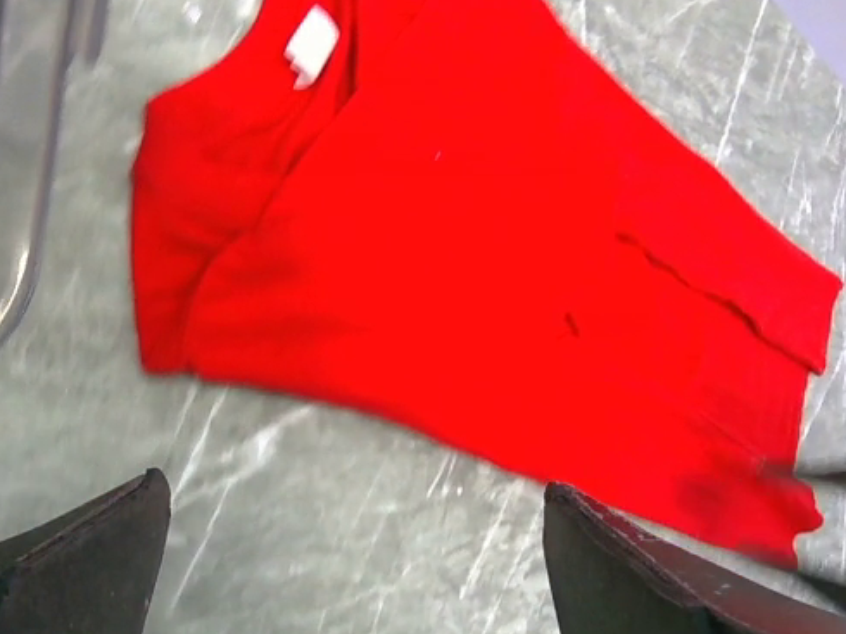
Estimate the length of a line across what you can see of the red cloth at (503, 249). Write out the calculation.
Actual span ≈ 24.1 cm
Endpoints: (445, 441), (569, 37)
Apparent span = √((569 - 445)² + (441 - 37)²) = 423 px
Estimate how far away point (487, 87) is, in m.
0.352
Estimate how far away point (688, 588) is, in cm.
8.8
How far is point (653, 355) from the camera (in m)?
0.462
